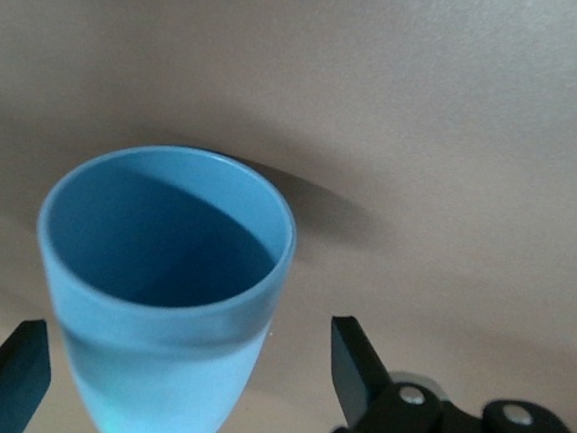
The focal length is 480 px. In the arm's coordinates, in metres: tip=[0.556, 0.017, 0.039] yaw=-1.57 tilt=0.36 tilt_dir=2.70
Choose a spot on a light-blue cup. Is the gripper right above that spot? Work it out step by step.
Light-blue cup: at (168, 241)
Going straight down, the gripper lands at: (191, 325)
Offset right in the picture ≈ -0.016 m
Offset up in the picture ≈ 0.008 m
Picture right, in the arm's axes = (cos(yaw), sin(yaw)) = (cos(-1.57), sin(-1.57)) = (0.001, -1.000)
Picture up, in the arm's axes = (-sin(yaw), cos(yaw)) = (1.000, 0.001)
Move = offset right · picture right + offset up · picture up = -0.016 · (0.001, -1.000) + 0.008 · (1.000, 0.001) = (0.008, 0.016) m
New position = tip + move = (0.556, 0.017) + (0.008, 0.016) = (0.564, 0.033) m
Distance to move = √(0.008² + 0.016²) = 0.018 m
Lined up (within 0.02 m)? 0.018 < 0.02, so yes
